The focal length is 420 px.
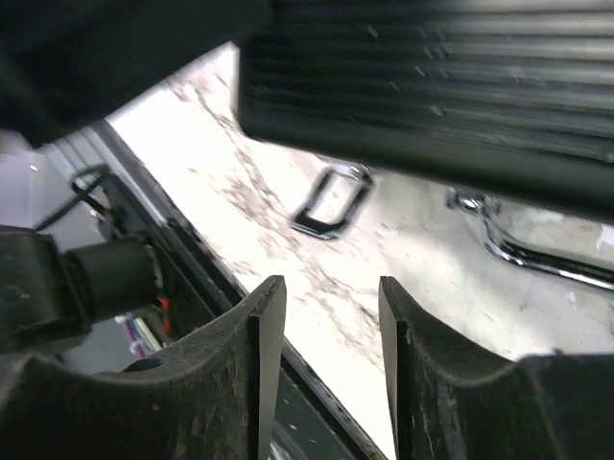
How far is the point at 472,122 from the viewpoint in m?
0.11

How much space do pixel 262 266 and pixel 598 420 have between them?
260 mm

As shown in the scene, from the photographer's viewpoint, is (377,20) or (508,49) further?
(377,20)

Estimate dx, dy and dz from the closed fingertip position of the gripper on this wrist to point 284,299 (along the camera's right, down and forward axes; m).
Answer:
(-0.018, 0.005, 0.001)

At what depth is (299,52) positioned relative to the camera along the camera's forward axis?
0.469 ft

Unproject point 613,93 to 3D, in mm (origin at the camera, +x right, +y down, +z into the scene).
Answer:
(67, -30, 84)

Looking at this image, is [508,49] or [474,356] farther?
[508,49]

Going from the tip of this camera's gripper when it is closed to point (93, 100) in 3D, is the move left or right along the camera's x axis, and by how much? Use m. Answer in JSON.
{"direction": "left", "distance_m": 0.068}

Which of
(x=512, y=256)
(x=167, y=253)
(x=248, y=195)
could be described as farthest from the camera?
(x=167, y=253)

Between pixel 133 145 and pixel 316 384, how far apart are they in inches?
10.01

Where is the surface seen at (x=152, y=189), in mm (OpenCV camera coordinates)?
(-132, -35, 373)

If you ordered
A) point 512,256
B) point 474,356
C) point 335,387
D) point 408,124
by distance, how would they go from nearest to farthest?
point 474,356 → point 408,124 → point 512,256 → point 335,387

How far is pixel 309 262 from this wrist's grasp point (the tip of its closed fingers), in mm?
102

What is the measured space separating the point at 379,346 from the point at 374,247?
56mm

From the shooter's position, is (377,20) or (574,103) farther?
(377,20)

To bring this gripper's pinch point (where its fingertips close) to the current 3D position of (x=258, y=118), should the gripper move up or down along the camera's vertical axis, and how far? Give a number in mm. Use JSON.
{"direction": "up", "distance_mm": 62}

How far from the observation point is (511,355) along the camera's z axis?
0.17 metres

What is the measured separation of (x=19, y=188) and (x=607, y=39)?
0.65 m

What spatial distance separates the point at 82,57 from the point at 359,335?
182mm

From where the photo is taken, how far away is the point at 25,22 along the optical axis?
10.7cm

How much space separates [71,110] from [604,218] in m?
0.14

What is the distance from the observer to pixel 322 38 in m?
0.14

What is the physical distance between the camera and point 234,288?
312 mm

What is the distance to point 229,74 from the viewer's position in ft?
0.88

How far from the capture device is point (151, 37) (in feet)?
0.41

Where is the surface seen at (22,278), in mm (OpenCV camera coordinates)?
(-180, 31, 281)

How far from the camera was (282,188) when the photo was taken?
0.26 metres
